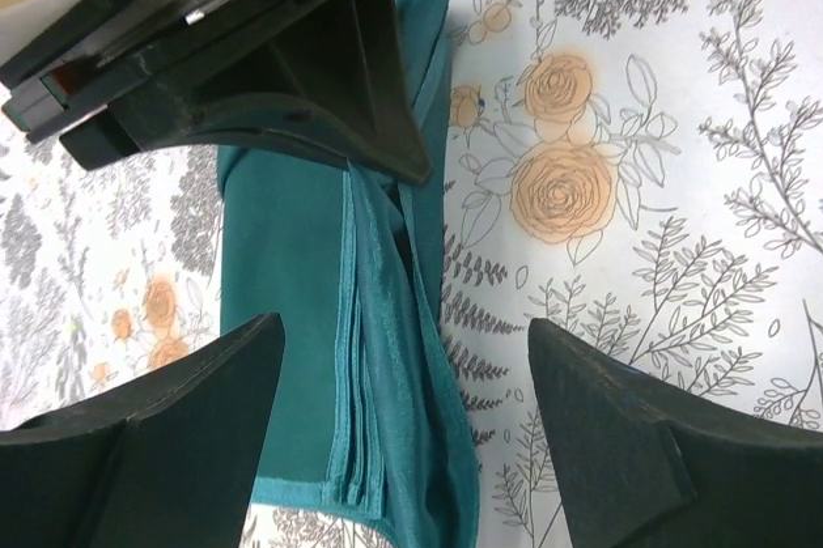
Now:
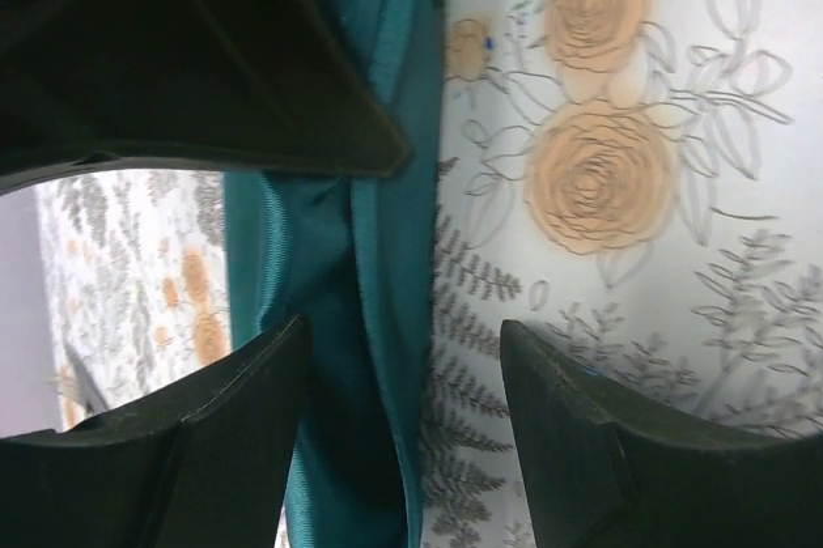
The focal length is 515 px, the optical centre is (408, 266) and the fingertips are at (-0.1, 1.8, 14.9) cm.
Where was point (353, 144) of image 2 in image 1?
[407, 153]
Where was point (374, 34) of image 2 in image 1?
[420, 84]
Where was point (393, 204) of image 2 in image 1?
[420, 208]
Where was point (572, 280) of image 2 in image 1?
[547, 263]
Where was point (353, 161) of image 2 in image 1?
[407, 165]
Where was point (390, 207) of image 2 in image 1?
[419, 210]
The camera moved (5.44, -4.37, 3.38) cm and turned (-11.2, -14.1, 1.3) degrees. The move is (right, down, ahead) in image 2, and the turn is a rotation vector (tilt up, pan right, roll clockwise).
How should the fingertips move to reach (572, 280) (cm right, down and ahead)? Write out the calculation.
Match in image 1: (547, 263)
Lens distortion: small
Corrected for the turn = (547, 263) rotated by (11.2, 14.1, -1.3) degrees = (700, 149)
Parallax in y = 149 − 280 = -131 px
Pixels from centre = 149 − 266 = -117 px
Depth = (focal length × move down − pixels from centre × move ahead) ÷ parallax = (515 × (-4.37) − (-117) × 3.38) ÷ (-131) = (-2250.55 − (-395.46)) ÷ (-131) = -1855.09 ÷ (-131) = 14.2 cm
Right of the camera = (x − centre x) × depth ÷ focal length = (572 − 408) × 14.2 ÷ 515 = 4.5 cm
Down from the camera = (y − centre y) × depth ÷ focal length = (280 − 266) × 14.2 ÷ 515 = 0.4 cm
Offset = (right, down, depth) − fingertips = (4.5, 0.4, 14.2) − (-0.1, 1.8, 14.9) = (4.6, -1.4, -0.7) cm
Between the fingers? maybe
